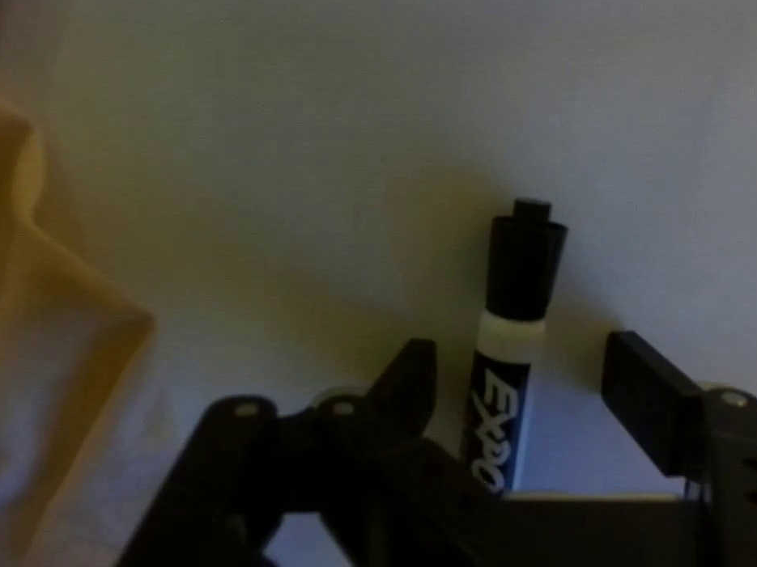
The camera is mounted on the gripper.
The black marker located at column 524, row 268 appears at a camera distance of 5 in.
